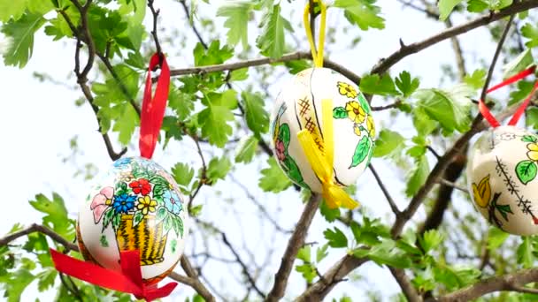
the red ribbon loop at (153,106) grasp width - 1.1 centimetres
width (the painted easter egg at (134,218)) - 4.9 centimetres
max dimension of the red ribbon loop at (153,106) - 4.9 centimetres
